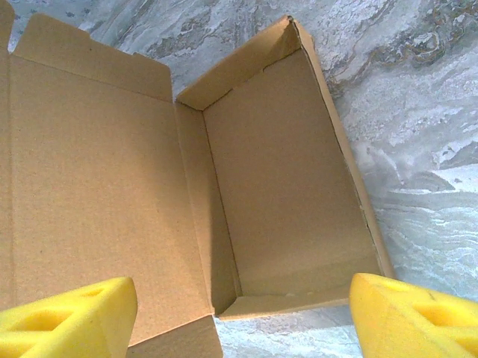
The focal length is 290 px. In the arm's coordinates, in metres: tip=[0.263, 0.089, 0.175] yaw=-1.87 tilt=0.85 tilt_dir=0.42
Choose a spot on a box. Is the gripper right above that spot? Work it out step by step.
Box: at (221, 195)
Spot straight below the gripper: (369, 251)
Error right in the image ≈ -0.142 m
Error up in the image ≈ 0.053 m
Image right, in the arm's axes = (cos(yaw), sin(yaw)) = (cos(-1.87), sin(-1.87)) = (-0.295, -0.956)
Image up, in the arm's axes = (-sin(yaw), cos(yaw)) = (0.956, -0.295)
Move = error right · image right + error up · image up = -0.142 · (-0.295, -0.956) + 0.053 · (0.956, -0.295) = (0.093, 0.120) m
Goal = tip + move = (0.263, 0.089) + (0.093, 0.120) = (0.356, 0.209) m
Distance to move = √(0.093² + 0.120²) = 0.152 m
Lined up (within 0.02 m)? 0.152 ≥ 0.02, so no
